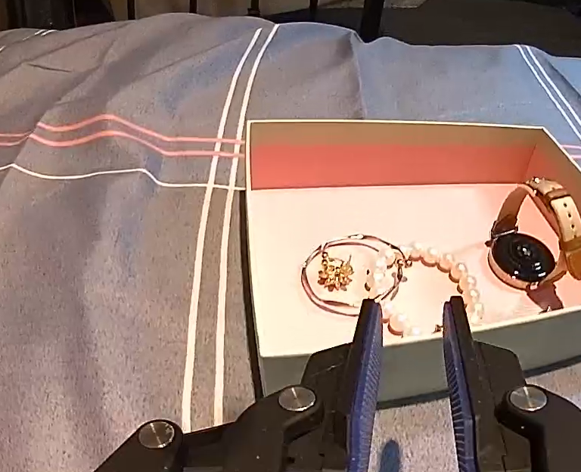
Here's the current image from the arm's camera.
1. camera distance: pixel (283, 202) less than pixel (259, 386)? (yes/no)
no
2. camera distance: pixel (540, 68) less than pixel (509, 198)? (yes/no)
no
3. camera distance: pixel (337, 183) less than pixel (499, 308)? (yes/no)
no
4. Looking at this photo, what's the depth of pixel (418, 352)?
6.3 inches
